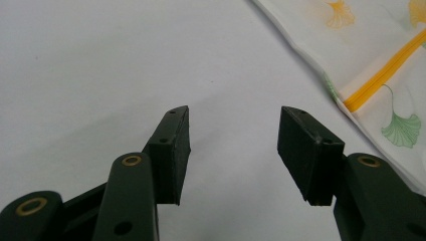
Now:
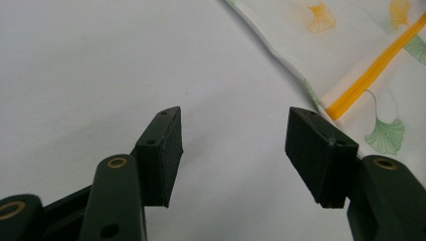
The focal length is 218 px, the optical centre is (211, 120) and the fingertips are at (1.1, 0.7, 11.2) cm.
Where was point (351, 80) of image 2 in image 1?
[368, 75]
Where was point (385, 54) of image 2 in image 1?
[403, 51]
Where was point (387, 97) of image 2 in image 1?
[404, 93]
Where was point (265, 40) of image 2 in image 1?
[286, 34]
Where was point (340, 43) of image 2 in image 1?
[358, 39]
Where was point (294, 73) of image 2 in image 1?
[313, 66]
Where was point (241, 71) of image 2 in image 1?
[261, 63]
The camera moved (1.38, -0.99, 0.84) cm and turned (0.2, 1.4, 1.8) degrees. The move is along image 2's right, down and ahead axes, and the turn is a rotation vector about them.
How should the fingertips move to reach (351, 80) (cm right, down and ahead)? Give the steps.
In image 1: (368, 75)
Lens distortion: small
Without the rotation = (368, 75) rotated by (-0.2, -1.4, -1.8) degrees = (358, 72)
Parallax in y = 72 - 80 = -8 px, too small to triangulate
Depth ≈ 20.2 cm
Right of the camera = (x - centre x) × depth / focal length = (351 - 211) × 20.2 / 218 = 13.0 cm
Down from the camera = (y - centre y) × depth / focal length = (80 - 120) × 20.2 / 218 = -3.7 cm
Offset = (right, down, depth) - fingertips = (13.0, -3.7, 20.2) - (1.1, 0.7, 11.2) = (11.9, -4.4, 9.0) cm
Between the fingers? no
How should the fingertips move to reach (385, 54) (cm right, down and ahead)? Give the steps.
In image 1: (403, 51)
Lens distortion: small
Without the rotation = (403, 51) rotated by (-0.2, -1.4, -1.8) degrees = (391, 47)
Parallax in y = 47 - 54 = -7 px, too small to triangulate
Depth ≈ 22.8 cm
Right of the camera = (x - centre x) × depth / focal length = (385 - 211) × 22.8 / 218 = 18.2 cm
Down from the camera = (y - centre y) × depth / focal length = (54 - 120) × 22.8 / 218 = -6.9 cm
Offset = (right, down, depth) - fingertips = (18.2, -6.9, 22.8) - (1.1, 0.7, 11.2) = (17.1, -7.6, 11.6) cm
Between the fingers? no
